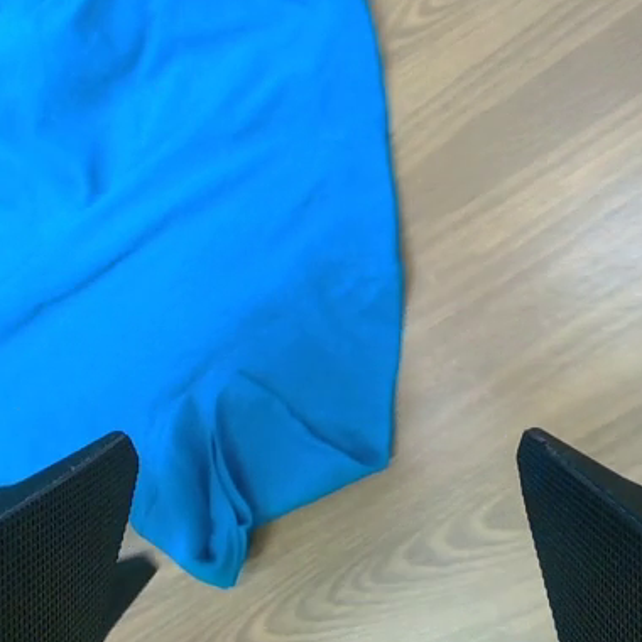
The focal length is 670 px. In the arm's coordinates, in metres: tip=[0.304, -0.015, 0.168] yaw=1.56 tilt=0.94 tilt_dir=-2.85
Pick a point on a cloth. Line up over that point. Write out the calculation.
Cloth: at (114, 217)
Going straight down, the gripper lands at: (472, 406)
Gap right in the image ≈ -0.191 m
Gap up in the image ≈ 0.101 m
Image right, in the arm's axes = (cos(yaw), sin(yaw)) = (cos(1.56), sin(1.56)) = (0.011, 1.000)
Image up, in the arm's axes = (-sin(yaw), cos(yaw)) = (-1.000, 0.011)
Move = gap right · image right + gap up · image up = -0.191 · (0.011, 1.000) + 0.101 · (-1.000, 0.011) = (-0.103, -0.190) m
New position = tip + move = (0.304, -0.015) + (-0.103, -0.190) = (0.201, -0.205) m
Length of the move = √((-0.103)² + (-0.190)²) = 0.216 m
Already lined up (within 0.02 m)? 0.216 ≥ 0.02, so no
